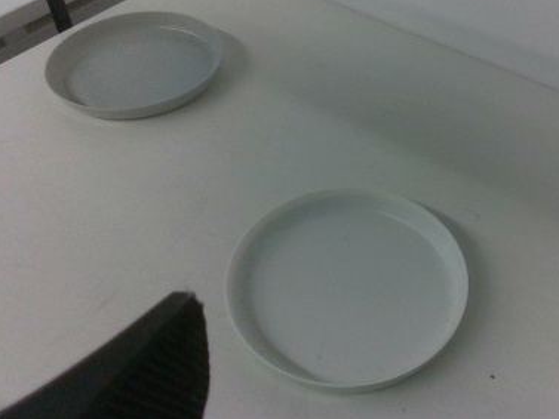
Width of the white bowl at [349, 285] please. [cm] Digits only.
18.4
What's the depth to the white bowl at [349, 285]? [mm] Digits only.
526
